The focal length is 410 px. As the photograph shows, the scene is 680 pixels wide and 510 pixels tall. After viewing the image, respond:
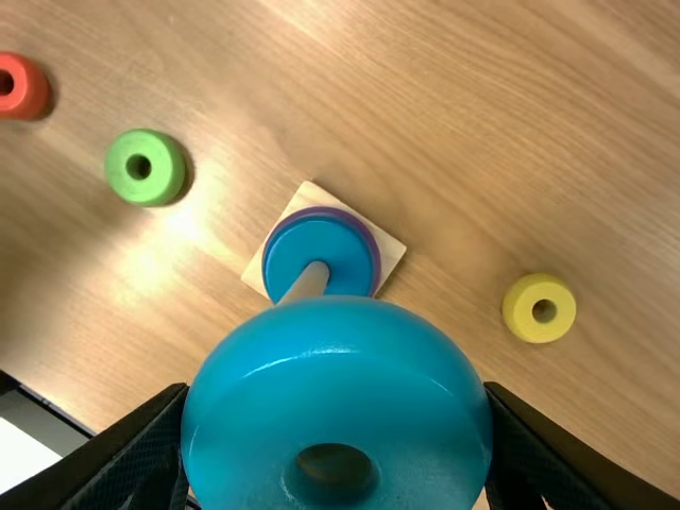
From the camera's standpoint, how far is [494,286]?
301mm

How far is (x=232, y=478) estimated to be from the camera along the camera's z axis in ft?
0.253

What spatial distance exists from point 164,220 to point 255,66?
128 millimetres

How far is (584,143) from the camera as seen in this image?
285mm

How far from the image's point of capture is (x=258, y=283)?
0.286 metres

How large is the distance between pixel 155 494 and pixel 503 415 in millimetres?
61

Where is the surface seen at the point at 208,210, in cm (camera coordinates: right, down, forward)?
(-9.1, -3.4, 30.1)

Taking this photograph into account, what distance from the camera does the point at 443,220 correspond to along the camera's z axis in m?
0.296

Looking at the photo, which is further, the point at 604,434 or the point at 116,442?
the point at 604,434

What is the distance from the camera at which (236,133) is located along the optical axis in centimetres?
29.3

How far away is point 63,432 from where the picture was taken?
35.3 centimetres

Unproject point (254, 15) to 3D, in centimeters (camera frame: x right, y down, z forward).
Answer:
(-5.4, -16.6, 28.1)

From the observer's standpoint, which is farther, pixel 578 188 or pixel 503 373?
pixel 503 373

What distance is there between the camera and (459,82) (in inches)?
11.11

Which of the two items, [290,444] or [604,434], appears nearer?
[290,444]

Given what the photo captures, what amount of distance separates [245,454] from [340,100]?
25.8 cm

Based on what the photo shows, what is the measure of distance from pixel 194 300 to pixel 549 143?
0.280 meters
